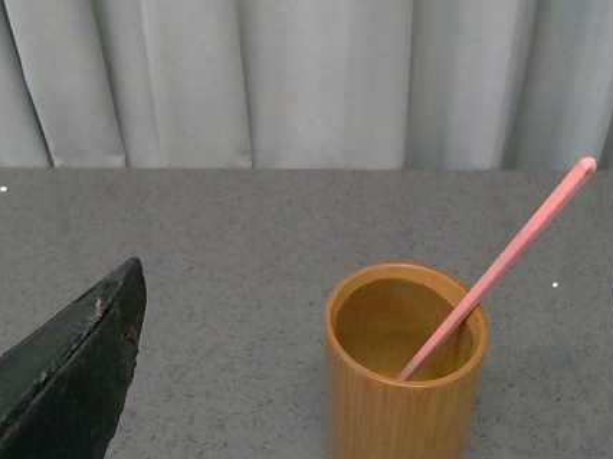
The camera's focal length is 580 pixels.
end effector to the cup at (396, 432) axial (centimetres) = 9
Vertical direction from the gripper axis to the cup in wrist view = down
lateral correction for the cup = right
